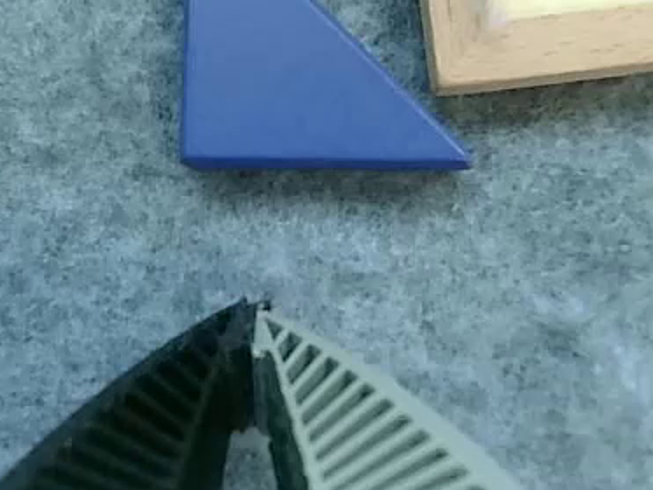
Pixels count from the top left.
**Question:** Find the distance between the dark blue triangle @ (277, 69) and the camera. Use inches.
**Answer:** The camera is 5.0 in from the dark blue triangle @ (277, 69).

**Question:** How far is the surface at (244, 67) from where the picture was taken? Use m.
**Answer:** 0.127 m, roughly.

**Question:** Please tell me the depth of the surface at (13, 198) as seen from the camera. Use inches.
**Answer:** 5.3 in or so.

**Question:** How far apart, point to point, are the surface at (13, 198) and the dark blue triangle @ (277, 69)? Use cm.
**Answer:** Looks like 5.1 cm.

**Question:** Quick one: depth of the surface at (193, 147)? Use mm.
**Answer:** Roughly 127 mm from the viewpoint.

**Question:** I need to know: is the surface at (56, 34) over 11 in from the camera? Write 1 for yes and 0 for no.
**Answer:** 0

